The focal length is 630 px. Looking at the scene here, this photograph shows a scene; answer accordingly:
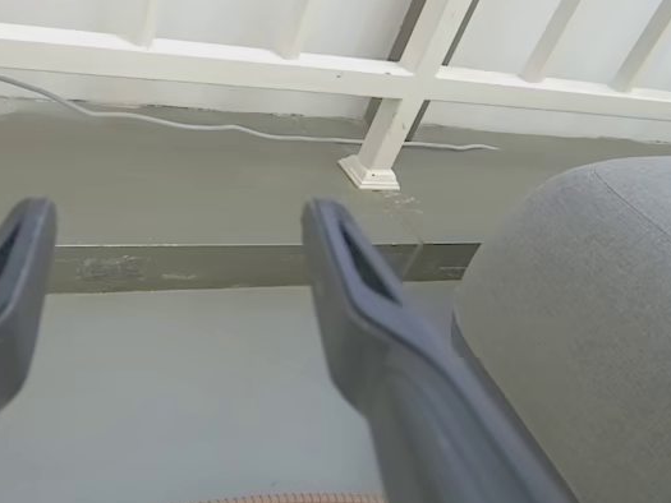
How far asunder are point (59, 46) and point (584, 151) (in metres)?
1.021

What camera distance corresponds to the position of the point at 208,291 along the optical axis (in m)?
0.766

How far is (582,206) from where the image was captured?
62.4 centimetres

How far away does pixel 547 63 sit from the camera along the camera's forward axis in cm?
95.0

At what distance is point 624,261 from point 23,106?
0.728 metres

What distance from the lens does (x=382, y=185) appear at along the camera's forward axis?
96.0 cm

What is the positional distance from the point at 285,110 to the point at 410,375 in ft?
3.305

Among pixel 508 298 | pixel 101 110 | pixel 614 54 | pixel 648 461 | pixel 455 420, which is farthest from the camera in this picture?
pixel 614 54

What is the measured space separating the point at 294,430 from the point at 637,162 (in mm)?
411

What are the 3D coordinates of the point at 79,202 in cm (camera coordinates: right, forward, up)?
(-29.8, 69.7, 5.6)

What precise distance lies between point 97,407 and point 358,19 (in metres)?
0.648

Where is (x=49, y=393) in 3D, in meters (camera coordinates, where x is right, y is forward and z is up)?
(-0.274, 0.579, -0.143)

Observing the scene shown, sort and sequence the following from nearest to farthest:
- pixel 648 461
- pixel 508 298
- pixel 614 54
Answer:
1. pixel 648 461
2. pixel 508 298
3. pixel 614 54

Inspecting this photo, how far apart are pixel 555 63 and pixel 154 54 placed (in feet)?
2.068

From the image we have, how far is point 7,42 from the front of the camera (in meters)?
0.572

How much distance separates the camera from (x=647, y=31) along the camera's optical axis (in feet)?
3.334

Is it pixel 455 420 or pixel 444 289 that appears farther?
pixel 444 289

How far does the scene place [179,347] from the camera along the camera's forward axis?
687 mm

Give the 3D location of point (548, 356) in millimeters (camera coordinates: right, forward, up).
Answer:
(177, 620, -89)

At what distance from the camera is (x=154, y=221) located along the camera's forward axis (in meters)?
0.719

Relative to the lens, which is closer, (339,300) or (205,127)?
(339,300)

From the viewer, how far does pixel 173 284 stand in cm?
73.7

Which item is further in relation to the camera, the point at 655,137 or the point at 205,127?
the point at 655,137
